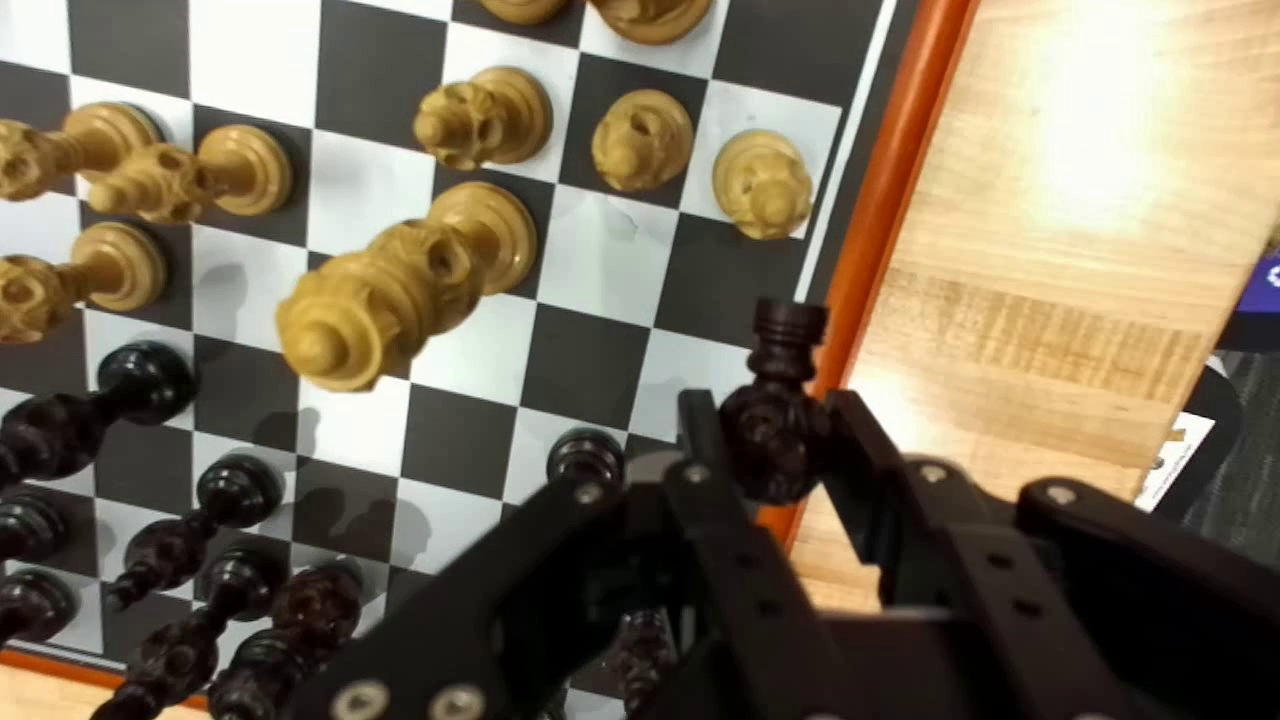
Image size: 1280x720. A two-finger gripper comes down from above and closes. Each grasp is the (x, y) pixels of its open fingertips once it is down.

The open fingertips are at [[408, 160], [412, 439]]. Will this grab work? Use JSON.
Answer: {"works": true}

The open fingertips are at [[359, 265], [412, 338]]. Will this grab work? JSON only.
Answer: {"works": false, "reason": "too_narrow"}

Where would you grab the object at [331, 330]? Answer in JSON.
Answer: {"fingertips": [[318, 209], [448, 388]]}

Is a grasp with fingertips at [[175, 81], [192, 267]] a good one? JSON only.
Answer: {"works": true}

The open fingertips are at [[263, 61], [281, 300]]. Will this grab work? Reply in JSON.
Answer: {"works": false, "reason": "misses"}

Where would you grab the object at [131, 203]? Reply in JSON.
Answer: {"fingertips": [[129, 138], [251, 219]]}

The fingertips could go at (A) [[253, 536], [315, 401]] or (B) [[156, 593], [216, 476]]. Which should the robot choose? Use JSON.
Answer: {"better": "B", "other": "misses"}

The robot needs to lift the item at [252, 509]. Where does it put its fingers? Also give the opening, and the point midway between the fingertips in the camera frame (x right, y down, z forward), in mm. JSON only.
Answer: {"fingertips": [[175, 601], [192, 470]], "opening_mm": 55, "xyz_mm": [-152, 59, 244]}

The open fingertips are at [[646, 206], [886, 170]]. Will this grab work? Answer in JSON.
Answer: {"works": false, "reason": "blocked"}

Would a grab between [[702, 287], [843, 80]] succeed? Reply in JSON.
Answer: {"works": true}

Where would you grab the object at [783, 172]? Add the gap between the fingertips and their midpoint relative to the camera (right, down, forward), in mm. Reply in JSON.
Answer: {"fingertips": [[694, 225], [835, 144]], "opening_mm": 43, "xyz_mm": [33, -48, 199]}

